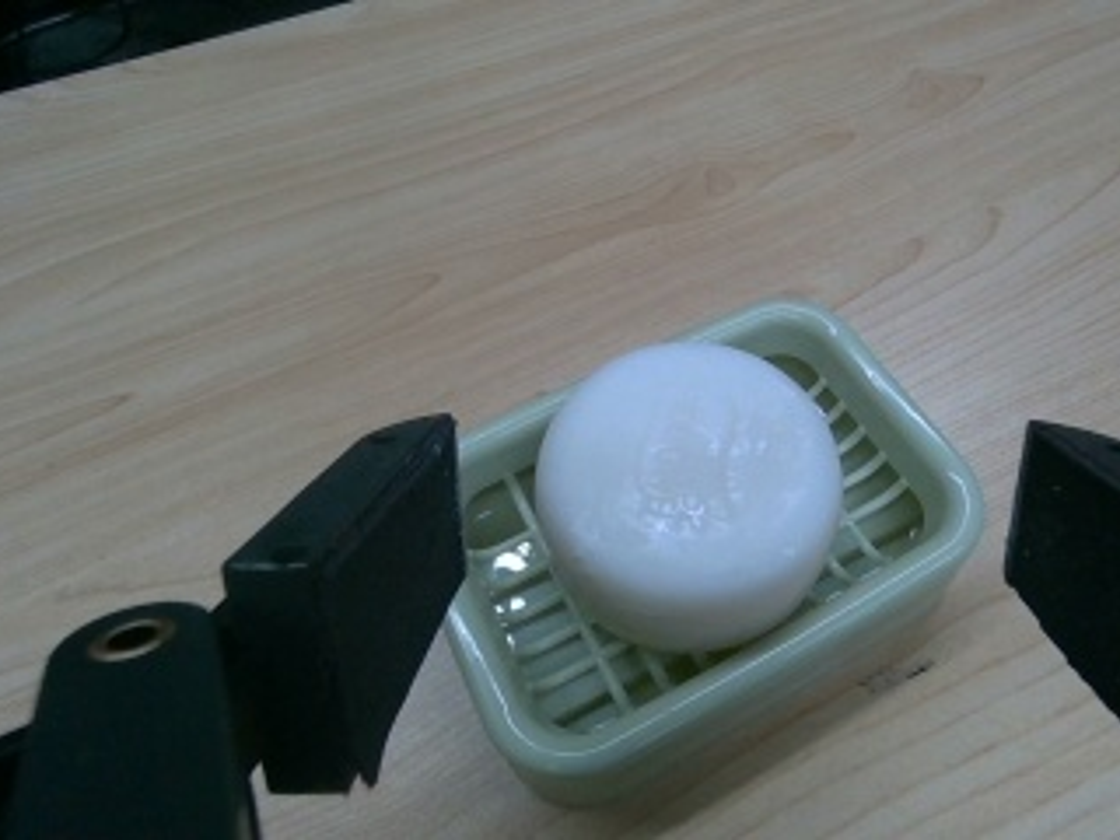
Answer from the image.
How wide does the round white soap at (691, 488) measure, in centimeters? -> 6.2 cm.
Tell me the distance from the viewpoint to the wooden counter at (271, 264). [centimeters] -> 25.4 cm.
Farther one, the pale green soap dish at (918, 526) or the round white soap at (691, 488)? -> The pale green soap dish.
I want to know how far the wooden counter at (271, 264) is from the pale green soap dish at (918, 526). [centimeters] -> 22.0 cm.
